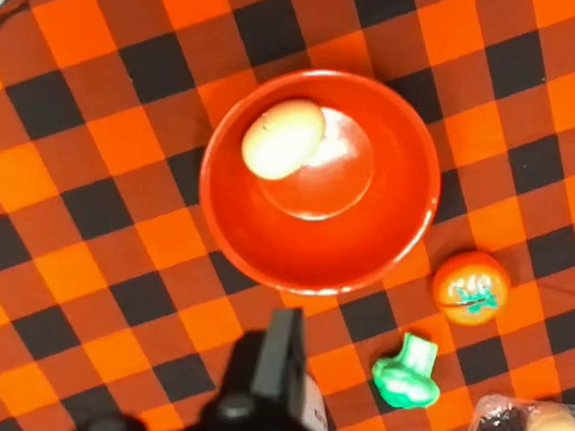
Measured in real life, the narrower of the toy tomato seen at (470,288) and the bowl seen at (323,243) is the toy tomato.
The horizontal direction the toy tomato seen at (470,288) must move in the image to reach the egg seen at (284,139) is left.
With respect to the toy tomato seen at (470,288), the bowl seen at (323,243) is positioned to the left in the frame.
